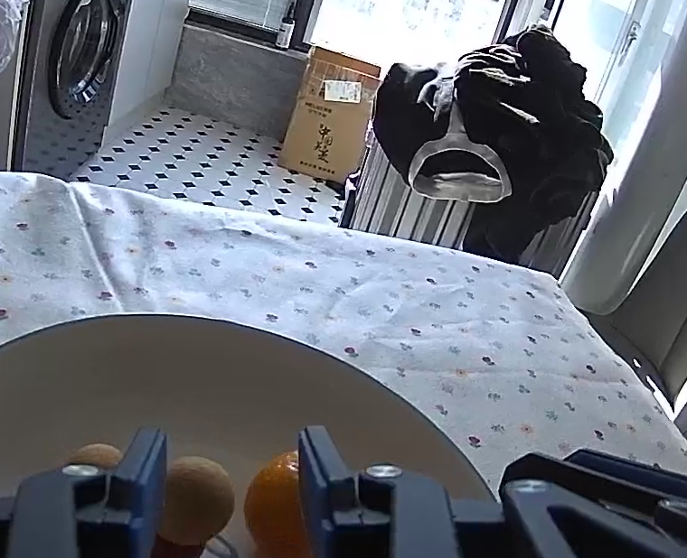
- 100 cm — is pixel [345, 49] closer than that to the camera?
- Nope
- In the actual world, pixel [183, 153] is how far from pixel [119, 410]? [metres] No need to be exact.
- Around 2.16 m.
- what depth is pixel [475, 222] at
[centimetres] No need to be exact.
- The camera is 122 cm from pixel [475, 222].
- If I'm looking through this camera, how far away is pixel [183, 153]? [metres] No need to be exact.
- Looks like 2.28 m.
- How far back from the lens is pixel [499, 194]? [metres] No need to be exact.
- Its depth is about 1.14 m.
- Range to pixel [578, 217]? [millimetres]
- I'd say 1236 mm.
